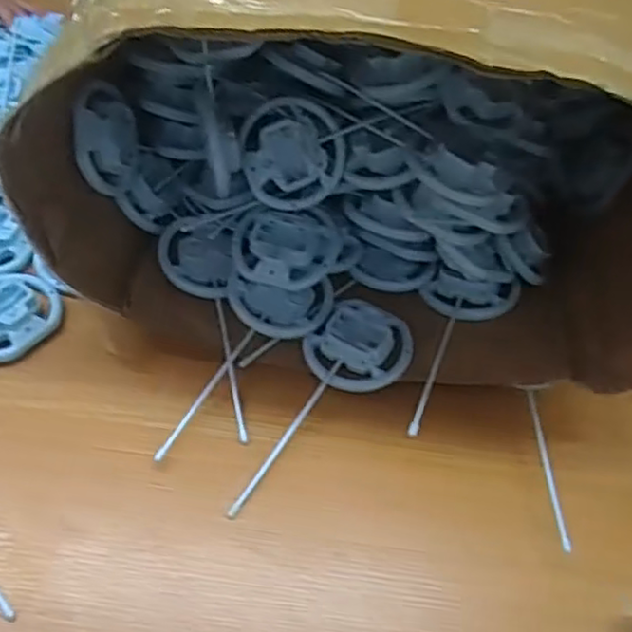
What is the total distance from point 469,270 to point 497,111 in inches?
5.92

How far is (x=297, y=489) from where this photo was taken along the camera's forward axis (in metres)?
0.56

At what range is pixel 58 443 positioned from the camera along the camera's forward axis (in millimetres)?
571

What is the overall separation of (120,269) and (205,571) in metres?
0.29

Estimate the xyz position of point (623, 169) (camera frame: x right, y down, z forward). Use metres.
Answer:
(0.314, -0.150, 0.663)

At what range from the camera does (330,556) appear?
52.7 centimetres

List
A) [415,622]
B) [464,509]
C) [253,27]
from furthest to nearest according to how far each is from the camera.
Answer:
[464,509]
[415,622]
[253,27]

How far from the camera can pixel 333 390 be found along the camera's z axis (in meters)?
0.61

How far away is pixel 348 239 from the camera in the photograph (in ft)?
2.24

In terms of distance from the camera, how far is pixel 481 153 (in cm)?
56.9

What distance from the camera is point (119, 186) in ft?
2.10

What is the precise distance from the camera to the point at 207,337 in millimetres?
673

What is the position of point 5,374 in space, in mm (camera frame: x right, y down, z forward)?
(-294, 55, 615)

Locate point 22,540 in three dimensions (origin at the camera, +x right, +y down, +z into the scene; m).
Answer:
(-0.232, 0.177, 0.513)

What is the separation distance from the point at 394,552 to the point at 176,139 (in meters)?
0.46

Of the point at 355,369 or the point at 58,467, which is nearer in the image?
the point at 58,467

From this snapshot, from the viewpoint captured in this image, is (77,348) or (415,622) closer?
(415,622)

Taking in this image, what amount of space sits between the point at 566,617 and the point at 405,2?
1.535 feet

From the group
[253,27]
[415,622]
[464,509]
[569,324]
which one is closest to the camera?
[253,27]

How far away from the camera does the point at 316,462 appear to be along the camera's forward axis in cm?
57.0

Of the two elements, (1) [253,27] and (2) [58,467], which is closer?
(1) [253,27]

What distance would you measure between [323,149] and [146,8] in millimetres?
259

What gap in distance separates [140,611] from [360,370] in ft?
0.90
